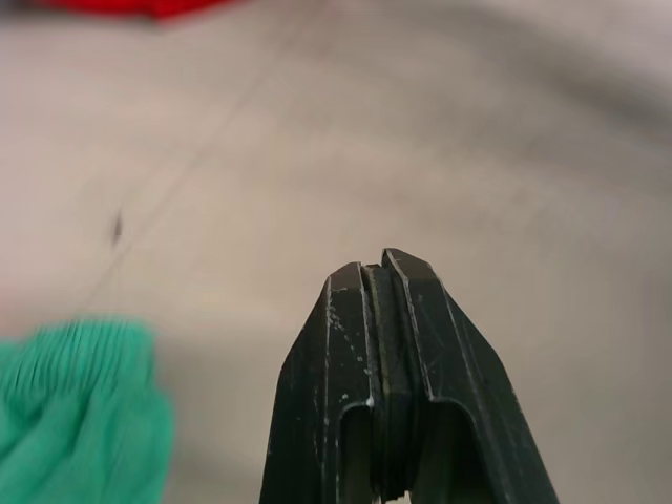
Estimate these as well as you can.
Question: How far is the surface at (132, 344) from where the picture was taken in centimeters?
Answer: 16.1 cm

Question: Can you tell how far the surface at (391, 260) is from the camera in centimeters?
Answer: 8.3 cm

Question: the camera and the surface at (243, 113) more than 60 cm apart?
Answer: no

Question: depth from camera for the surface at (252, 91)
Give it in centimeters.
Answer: 31.7 cm

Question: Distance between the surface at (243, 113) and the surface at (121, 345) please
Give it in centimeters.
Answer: 19.6 cm

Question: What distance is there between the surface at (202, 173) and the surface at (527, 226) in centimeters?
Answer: 20.2 cm

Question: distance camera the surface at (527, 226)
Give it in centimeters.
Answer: 24.3 cm

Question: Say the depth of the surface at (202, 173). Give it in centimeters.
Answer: 26.3 cm

